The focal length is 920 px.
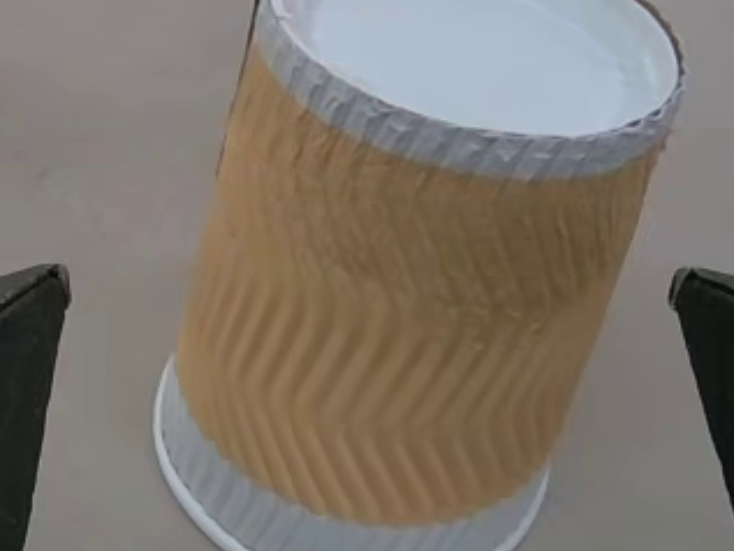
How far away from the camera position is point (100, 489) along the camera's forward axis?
0.156 meters

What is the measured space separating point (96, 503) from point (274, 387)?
41 millimetres

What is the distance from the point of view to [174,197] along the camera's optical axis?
210 mm

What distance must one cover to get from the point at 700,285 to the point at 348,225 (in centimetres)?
4.4

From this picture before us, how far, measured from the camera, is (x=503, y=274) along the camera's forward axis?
0.123m

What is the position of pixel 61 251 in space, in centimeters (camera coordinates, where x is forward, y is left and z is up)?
(19.2, 6.6, 0.5)

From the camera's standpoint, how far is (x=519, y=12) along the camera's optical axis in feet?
0.435

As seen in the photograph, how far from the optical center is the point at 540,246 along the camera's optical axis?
122mm

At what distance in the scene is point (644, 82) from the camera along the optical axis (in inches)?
4.93

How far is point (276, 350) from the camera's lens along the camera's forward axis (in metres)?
0.136

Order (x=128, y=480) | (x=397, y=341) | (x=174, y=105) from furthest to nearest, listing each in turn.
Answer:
1. (x=174, y=105)
2. (x=128, y=480)
3. (x=397, y=341)

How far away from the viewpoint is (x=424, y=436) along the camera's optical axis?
141 mm

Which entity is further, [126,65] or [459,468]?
[126,65]

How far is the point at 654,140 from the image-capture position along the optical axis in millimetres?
123

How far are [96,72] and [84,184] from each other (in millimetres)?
45

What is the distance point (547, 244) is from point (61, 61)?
0.167 m

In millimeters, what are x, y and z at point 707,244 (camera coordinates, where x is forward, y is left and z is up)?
(230, -83, 8)

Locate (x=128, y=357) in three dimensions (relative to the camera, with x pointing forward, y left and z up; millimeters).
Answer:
(176, 47, -16)

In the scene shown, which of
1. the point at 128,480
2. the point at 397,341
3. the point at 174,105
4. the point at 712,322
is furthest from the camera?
the point at 174,105

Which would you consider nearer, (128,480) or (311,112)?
(311,112)

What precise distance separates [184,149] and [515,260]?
0.403 ft

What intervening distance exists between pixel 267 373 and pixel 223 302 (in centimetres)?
1.3

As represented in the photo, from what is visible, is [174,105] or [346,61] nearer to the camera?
[346,61]
